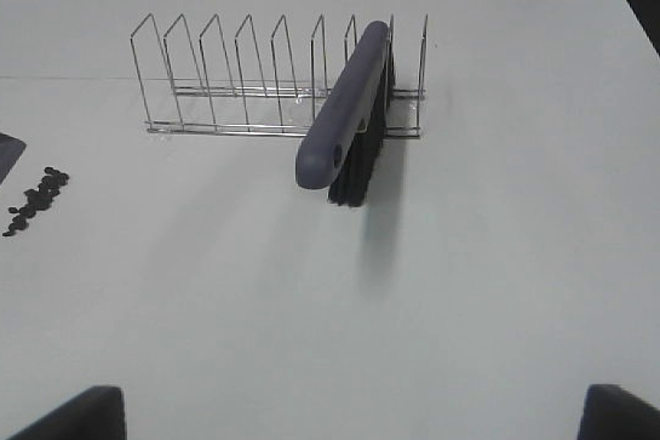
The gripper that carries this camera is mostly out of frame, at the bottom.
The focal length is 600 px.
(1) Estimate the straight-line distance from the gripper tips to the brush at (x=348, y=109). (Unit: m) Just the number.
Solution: 0.369
